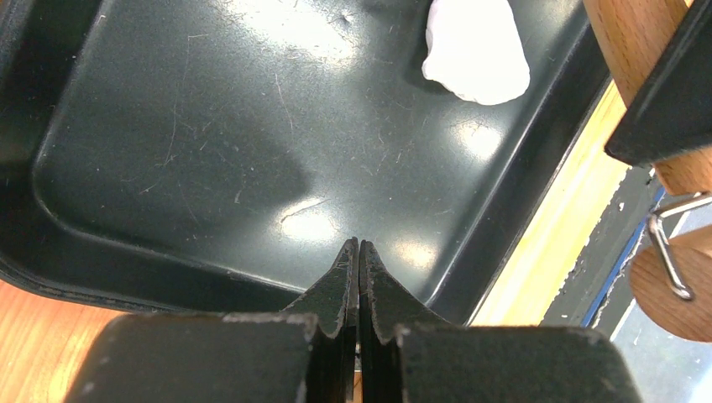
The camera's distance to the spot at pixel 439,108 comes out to 19.3 cm.
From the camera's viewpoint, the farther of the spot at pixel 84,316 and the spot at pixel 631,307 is the spot at pixel 631,307.
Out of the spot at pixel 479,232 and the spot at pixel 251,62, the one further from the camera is the spot at pixel 479,232.
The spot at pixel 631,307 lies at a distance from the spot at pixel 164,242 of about 41.9 cm.
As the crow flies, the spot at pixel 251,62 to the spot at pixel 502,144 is 15.2 cm.
